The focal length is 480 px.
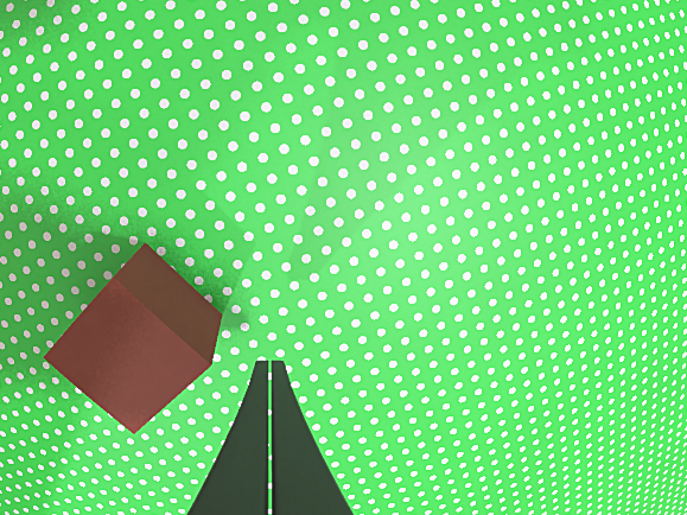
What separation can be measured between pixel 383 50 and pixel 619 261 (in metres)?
0.153

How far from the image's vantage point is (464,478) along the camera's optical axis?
24.1cm

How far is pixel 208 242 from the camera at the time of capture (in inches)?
7.25

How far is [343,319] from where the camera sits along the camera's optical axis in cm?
20.2

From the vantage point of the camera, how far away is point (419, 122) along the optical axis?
7.23 inches

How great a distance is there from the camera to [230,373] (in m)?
0.202

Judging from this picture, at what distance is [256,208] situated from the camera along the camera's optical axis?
0.602 feet

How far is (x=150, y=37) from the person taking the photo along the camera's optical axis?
158 millimetres

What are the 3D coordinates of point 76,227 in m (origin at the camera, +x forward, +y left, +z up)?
(0.174, 0.107, 0.013)

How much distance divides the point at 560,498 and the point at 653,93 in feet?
0.786

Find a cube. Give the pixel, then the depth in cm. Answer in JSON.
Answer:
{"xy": [139, 341], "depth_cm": 14.6}

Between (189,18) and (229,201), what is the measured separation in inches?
2.86

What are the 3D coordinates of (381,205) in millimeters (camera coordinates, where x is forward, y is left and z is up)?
(191, -15, 20)

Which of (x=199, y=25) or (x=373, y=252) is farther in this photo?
(x=373, y=252)

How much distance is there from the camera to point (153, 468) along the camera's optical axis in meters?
0.211

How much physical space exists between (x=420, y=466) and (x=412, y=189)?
0.465 feet
